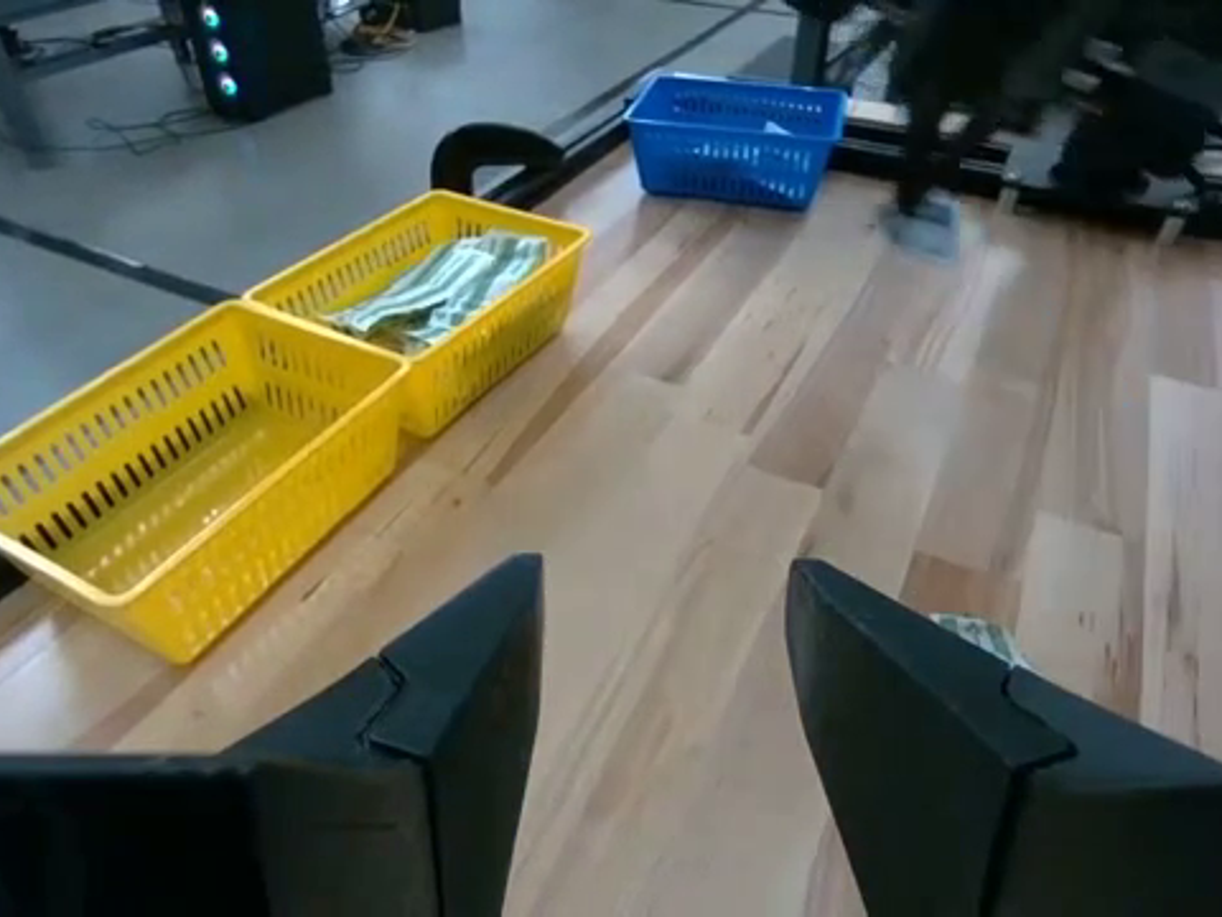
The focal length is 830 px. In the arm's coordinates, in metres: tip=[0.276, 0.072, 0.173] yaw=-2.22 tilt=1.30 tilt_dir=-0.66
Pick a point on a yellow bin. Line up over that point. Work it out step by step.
Yellow bin: pixel (176, 482)
Spot straight below the gripper: below the image
Offset right in the image ≈ -0.200 m
Offset up in the image ≈ 0.226 m
Image right, in the arm's axes = (cos(yaw), sin(yaw)) = (cos(-2.22), sin(-2.22)) = (-0.605, -0.797)
Image up, in the arm's axes = (-sin(yaw), cos(yaw)) = (0.797, -0.605)
Move = offset right × image right + offset up × image up = -0.200 × (-0.605, -0.797) + 0.226 × (0.797, -0.605) = (0.301, 0.023) m
Target = tip + move = (0.276, 0.072) + (0.301, 0.023) = (0.577, 0.095) m
Length of the move = √(0.301² + 0.023²) = 0.302 m
Already lined up (within 0.02 m)? 0.302 ≥ 0.02, so no
